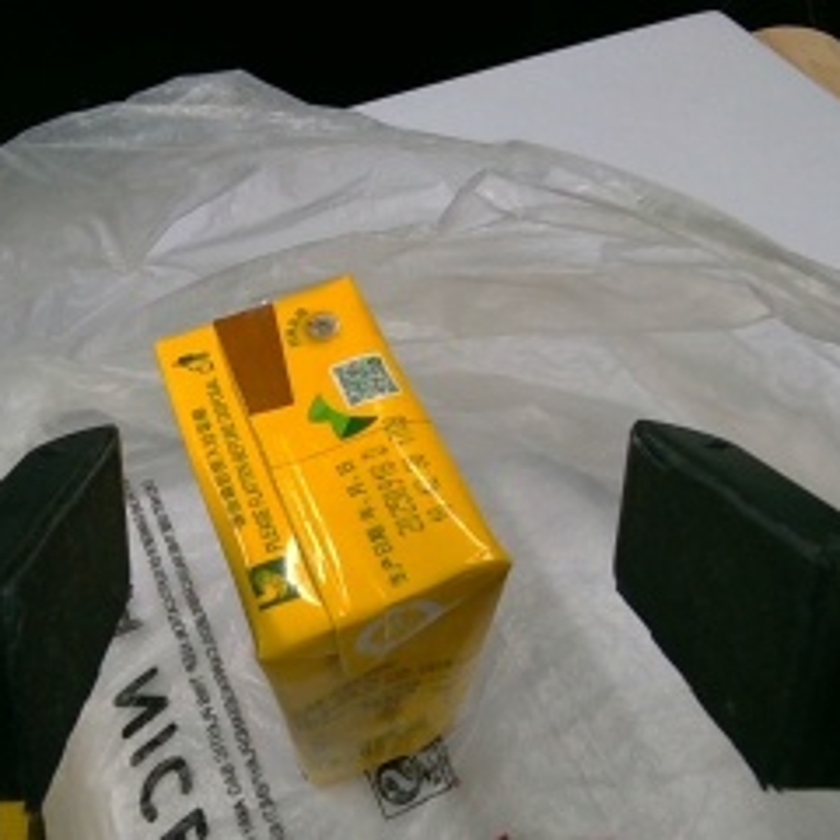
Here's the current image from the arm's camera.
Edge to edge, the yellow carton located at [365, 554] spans 4 centimetres.
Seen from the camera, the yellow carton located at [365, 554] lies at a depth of 11 centimetres.
